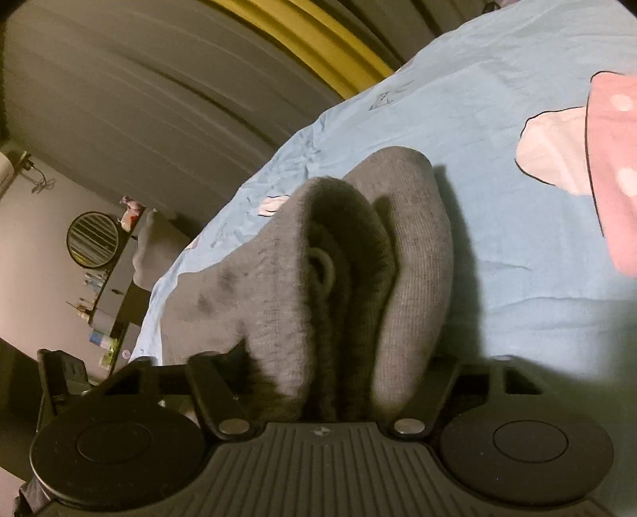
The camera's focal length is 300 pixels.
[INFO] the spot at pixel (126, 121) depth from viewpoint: 43.9 in
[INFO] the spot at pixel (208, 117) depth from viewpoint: 43.3 in
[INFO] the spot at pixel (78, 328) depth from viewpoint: 55.5 in
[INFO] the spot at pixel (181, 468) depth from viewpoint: 1.6 in
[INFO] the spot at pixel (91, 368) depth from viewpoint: 55.1 in
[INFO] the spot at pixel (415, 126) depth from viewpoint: 10.0 in
